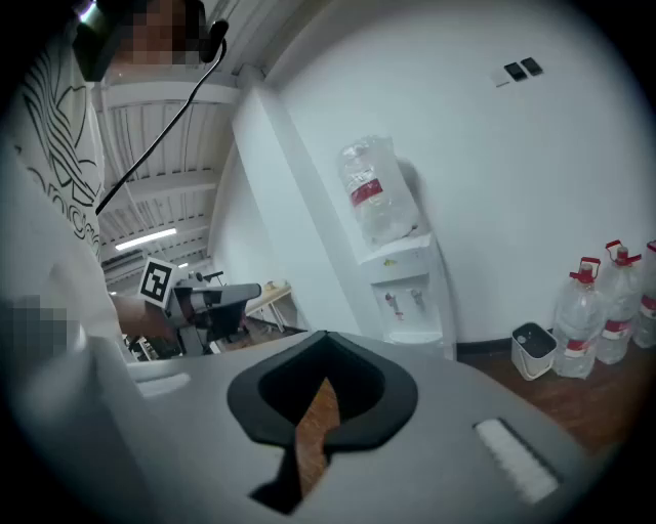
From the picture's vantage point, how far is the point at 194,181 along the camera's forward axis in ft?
5.756

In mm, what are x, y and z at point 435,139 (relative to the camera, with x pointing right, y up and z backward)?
(484, 544, -517)

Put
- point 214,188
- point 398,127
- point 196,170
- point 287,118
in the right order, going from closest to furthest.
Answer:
1. point 398,127
2. point 287,118
3. point 196,170
4. point 214,188

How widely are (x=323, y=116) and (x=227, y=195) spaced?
2177mm

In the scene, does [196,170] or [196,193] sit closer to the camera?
[196,170]

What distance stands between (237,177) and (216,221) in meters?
1.730

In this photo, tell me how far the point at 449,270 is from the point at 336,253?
617mm

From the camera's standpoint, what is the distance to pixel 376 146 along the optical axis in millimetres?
508

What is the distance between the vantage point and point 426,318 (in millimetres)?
546

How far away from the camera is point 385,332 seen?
676mm

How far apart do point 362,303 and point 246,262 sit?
7.139 ft

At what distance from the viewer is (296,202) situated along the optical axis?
2.870ft

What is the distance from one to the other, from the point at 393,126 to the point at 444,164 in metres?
0.318

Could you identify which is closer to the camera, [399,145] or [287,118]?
[399,145]

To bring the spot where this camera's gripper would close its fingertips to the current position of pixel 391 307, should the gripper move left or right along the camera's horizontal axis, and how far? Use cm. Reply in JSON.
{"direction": "right", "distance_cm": 28.0}

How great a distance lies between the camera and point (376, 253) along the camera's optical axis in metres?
0.604

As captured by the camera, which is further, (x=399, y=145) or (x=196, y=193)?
(x=196, y=193)

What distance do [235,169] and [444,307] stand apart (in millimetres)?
2590

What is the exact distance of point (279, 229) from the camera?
1.075 meters

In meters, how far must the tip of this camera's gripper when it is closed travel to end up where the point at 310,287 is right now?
0.969

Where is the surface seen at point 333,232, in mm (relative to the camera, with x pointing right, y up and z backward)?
(30, 159, -928)

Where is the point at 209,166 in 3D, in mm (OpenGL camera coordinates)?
(-1876, 1465, -1870)

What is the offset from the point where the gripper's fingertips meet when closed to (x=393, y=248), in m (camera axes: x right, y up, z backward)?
(0.250, 0.094, -0.453)

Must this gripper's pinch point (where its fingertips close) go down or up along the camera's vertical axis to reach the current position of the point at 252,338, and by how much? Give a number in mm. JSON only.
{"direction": "down", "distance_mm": 1341}

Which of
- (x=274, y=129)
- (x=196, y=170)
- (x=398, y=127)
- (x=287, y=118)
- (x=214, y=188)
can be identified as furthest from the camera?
(x=214, y=188)

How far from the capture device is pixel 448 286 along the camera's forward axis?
2.256 feet

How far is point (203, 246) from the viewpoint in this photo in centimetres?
385.8
